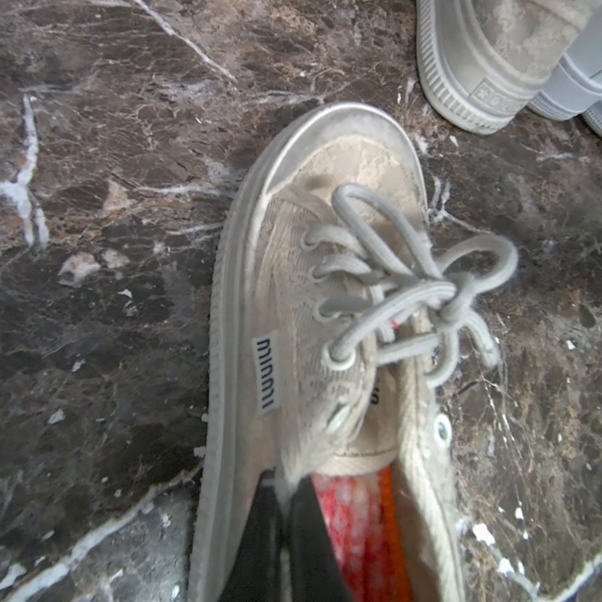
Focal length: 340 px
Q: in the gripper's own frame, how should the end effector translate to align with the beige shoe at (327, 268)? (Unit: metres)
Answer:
Right: 0.016 m, up: 0.046 m.
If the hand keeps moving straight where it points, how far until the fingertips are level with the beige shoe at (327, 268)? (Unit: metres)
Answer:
Roughly 0.036 m.
